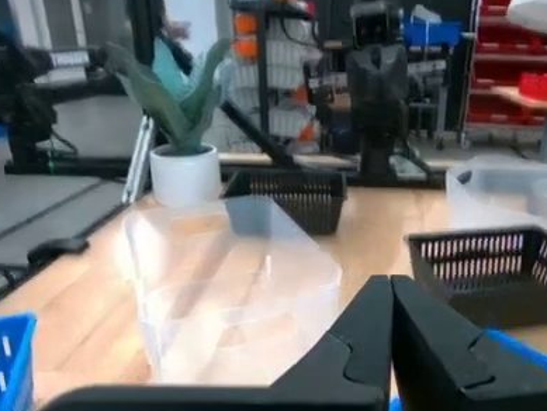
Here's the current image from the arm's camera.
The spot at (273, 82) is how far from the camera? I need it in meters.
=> Approximately 2.621 m.
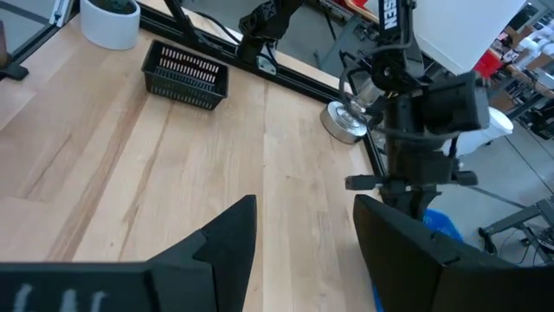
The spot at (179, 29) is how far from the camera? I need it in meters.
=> Approximately 0.665 m.
